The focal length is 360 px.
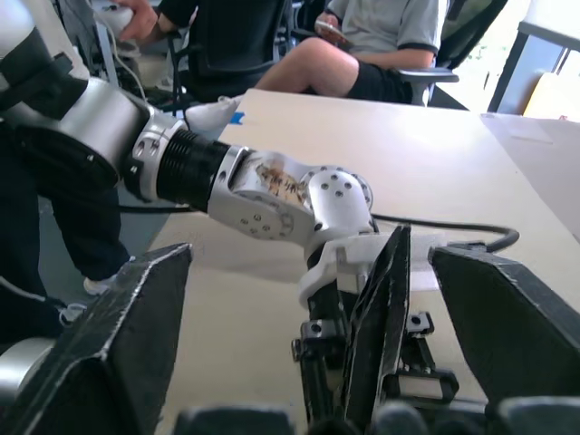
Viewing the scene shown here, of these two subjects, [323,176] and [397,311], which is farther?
[323,176]

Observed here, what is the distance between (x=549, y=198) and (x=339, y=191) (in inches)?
12.14

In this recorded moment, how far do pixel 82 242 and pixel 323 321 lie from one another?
100.1 cm

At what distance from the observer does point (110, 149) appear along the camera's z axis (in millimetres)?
233

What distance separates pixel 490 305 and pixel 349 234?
0.152 metres

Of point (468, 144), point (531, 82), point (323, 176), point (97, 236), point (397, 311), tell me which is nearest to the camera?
point (397, 311)

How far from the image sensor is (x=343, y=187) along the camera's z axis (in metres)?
0.251

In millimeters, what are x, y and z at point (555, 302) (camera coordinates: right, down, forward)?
(49, 16, 66)

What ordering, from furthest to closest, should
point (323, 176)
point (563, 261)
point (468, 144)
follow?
point (468, 144) > point (563, 261) > point (323, 176)

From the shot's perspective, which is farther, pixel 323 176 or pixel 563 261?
pixel 563 261

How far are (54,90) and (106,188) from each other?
6.9cm

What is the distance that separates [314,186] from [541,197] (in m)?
0.315

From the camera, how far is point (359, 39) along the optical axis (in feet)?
4.283

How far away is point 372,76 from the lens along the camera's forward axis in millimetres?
1137

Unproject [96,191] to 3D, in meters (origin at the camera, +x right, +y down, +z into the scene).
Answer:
(-0.139, -0.019, 0.248)

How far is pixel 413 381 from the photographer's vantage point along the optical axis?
147 mm

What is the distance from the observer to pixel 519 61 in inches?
51.56

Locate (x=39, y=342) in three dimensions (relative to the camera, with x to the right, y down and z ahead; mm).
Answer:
(-256, 124, 354)

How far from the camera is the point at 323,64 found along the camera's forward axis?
109.2 centimetres

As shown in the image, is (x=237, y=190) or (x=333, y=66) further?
(x=333, y=66)

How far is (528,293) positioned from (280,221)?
19.5 centimetres

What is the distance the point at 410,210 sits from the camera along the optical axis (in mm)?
369

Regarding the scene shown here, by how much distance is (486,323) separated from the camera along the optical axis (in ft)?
0.258
